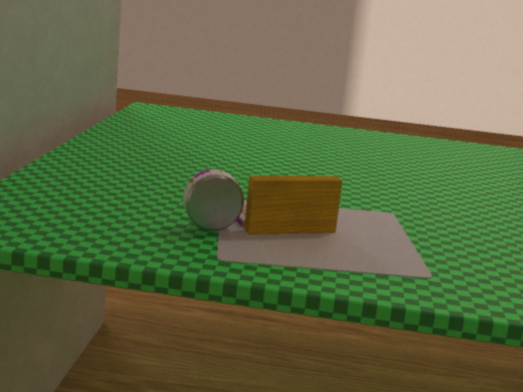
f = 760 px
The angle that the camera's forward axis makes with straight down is 73°.
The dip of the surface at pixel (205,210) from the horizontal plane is 90°.
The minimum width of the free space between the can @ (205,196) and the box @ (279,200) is 0.006 metres.
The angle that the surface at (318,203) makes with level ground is 90°.
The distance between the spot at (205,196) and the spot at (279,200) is 0.108 metres.
